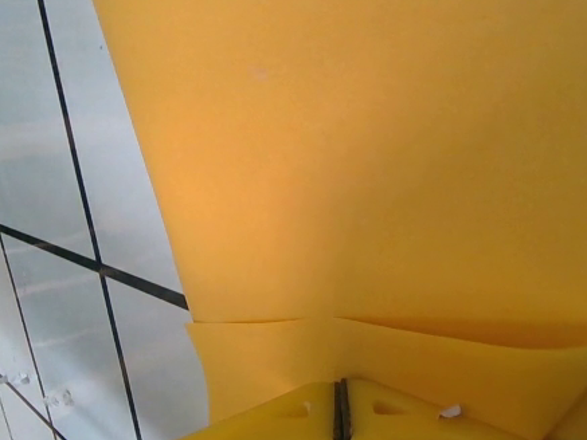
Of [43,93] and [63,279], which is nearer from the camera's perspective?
[43,93]

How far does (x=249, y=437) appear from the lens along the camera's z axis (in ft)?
0.234

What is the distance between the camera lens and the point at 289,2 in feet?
0.263

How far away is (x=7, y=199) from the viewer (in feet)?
0.696

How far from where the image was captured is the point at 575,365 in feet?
0.201

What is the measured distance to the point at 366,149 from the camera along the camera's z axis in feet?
0.256

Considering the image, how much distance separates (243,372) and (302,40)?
0.237ft

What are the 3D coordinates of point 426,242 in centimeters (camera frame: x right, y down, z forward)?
(1.9, 0.3, 7.4)

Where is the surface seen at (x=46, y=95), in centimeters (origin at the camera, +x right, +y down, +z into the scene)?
(-7.1, -3.6, 15.7)

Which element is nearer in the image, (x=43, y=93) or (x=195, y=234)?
(x=195, y=234)

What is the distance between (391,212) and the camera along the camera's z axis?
0.078 meters

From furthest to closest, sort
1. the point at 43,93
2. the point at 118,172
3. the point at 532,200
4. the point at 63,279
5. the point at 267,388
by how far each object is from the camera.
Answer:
the point at 63,279 > the point at 43,93 > the point at 118,172 > the point at 267,388 > the point at 532,200

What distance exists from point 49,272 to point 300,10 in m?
0.159

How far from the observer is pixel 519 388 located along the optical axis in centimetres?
6.8

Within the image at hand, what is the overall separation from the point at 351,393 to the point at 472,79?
0.050 m

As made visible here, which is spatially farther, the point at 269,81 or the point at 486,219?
the point at 269,81

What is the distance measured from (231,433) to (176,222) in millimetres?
59

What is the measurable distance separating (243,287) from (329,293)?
0.023 m

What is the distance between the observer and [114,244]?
150 mm

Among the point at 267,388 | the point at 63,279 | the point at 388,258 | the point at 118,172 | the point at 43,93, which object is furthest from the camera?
the point at 63,279

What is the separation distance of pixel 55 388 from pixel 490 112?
0.766ft

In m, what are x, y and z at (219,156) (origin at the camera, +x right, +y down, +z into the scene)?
(-0.014, -0.012, 0.104)

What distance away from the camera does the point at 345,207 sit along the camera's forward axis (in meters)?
0.085
